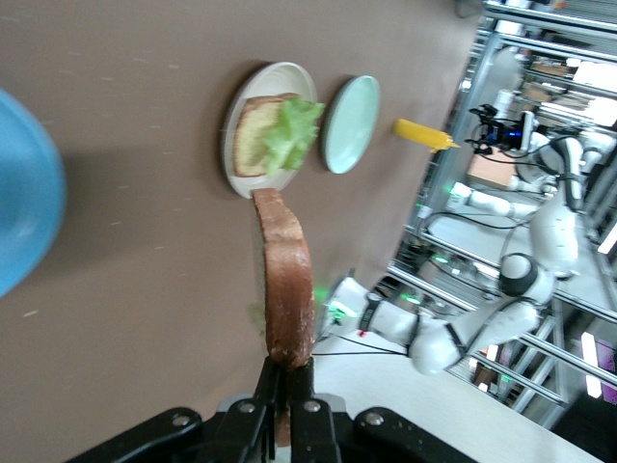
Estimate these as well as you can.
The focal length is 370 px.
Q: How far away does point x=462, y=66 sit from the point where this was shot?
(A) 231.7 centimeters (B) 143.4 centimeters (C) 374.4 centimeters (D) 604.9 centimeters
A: (B) 143.4 centimeters
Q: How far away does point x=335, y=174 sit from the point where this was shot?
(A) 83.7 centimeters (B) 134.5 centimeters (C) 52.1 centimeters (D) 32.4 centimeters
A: (A) 83.7 centimeters
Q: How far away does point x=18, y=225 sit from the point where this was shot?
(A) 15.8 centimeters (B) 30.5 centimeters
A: (B) 30.5 centimeters
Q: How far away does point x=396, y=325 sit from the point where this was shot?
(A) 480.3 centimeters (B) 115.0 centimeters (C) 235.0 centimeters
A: (B) 115.0 centimeters
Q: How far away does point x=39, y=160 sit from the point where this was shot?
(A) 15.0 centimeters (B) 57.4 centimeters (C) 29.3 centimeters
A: (C) 29.3 centimeters
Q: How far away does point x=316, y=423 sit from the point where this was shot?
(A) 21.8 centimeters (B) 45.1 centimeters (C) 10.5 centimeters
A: (C) 10.5 centimeters
